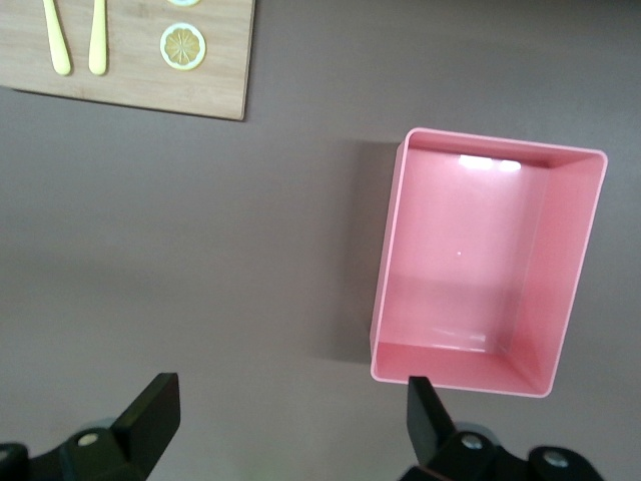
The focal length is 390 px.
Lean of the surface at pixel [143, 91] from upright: 88°
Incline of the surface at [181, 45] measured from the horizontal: 1°
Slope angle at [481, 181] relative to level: 0°
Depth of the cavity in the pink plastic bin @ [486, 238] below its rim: 9.5 centimeters
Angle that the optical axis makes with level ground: 80°
